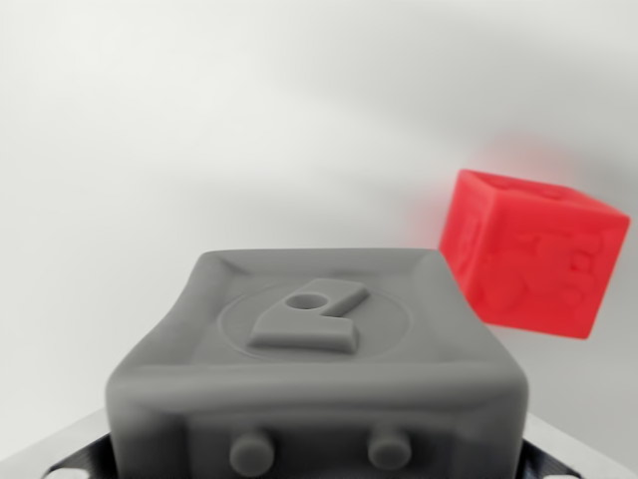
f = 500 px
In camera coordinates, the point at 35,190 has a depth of 9.6in.
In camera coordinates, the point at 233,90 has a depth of 9.1in.
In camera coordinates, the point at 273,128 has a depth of 9.3in.
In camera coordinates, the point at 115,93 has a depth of 9.1in.
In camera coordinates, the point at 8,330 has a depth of 10.4in.
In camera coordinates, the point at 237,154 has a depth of 9.4in.
